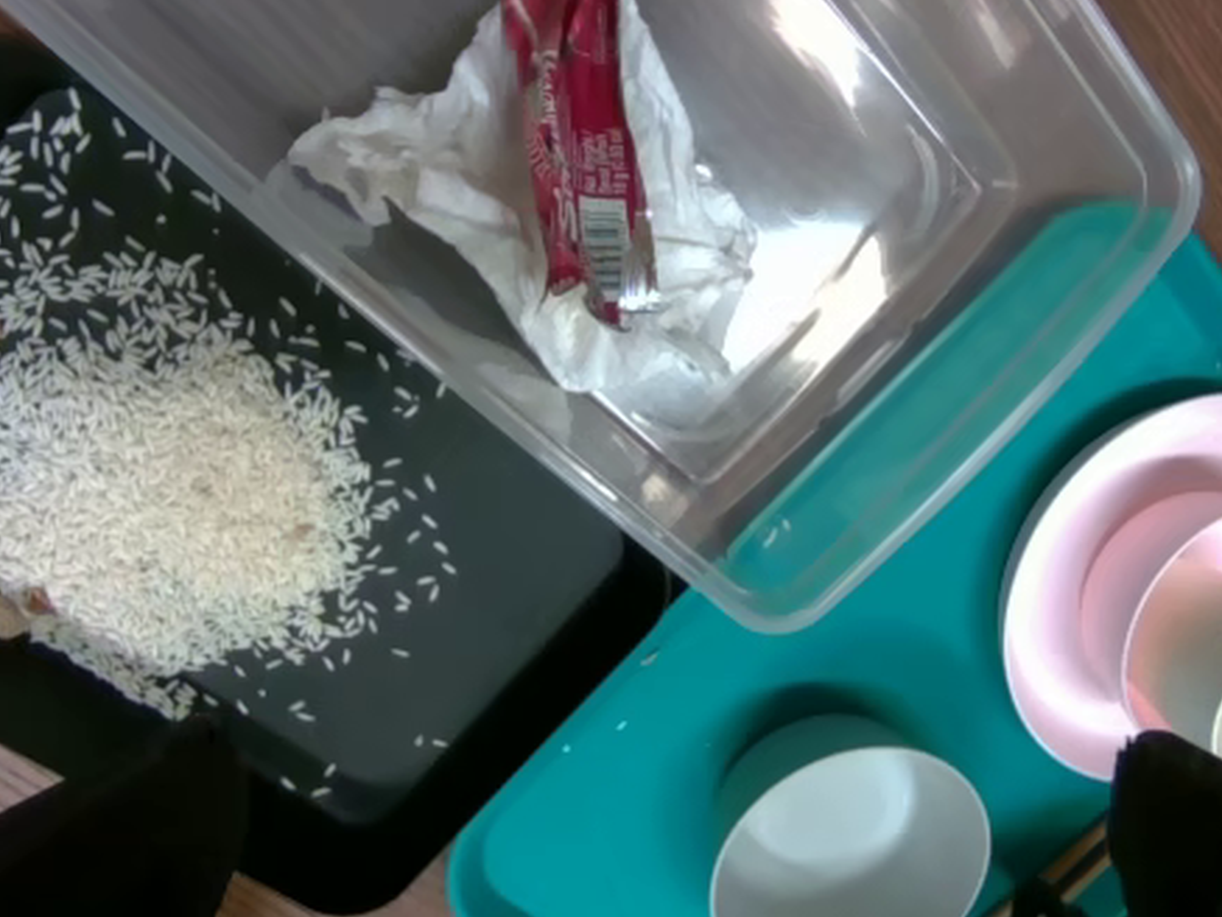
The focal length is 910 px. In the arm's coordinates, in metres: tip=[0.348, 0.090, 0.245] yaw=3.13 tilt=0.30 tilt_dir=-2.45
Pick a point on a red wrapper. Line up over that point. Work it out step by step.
Red wrapper: pixel (563, 96)
Going straight down, the gripper lands at: (530, 379)
Gap right in the image ≈ 0.012 m
Gap up in the image ≈ 0.086 m
Image right, in the arm's axes = (cos(yaw), sin(yaw)) = (cos(3.13), sin(3.13)) = (-1.000, 0.012)
Image up, in the arm's axes = (-sin(yaw), cos(yaw)) = (-0.012, -1.000)
Move = gap right * image right + gap up * image up = 0.012 * (-1.000, 0.012) + 0.086 * (-0.012, -1.000) = (-0.013, -0.086) m
Target = tip + move = (0.348, 0.090) + (-0.013, -0.086) = (0.335, 0.004) m
Length of the move = sqrt((-0.013)^2 + (-0.086)^2) = 0.087 m
Lined up to begin with (within 0.02 m)? 0.087 >= 0.02, so no
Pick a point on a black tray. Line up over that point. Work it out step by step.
Black tray: pixel (339, 848)
Going straight down, the gripper lands at: (530, 379)
Gap right in the image ≈ -0.081 m
Gap up in the image ≈ -0.192 m
Image right, in the arm's axes = (cos(yaw), sin(yaw)) = (cos(3.13), sin(3.13)) = (-1.000, 0.012)
Image up, in the arm's axes = (-sin(yaw), cos(yaw)) = (-0.012, -1.000)
Move = gap right * image right + gap up * image up = -0.081 * (-1.000, 0.012) + (-0.192) * (-0.012, -1.000) = (0.083, 0.191) m
Target = tip + move = (0.348, 0.090) + (0.083, 0.191) = (0.431, 0.281) m
Length of the move = sqrt(0.083^2 + 0.191^2) = 0.208 m
Lined up to begin with (within 0.02 m)? 0.208 >= 0.02, so no
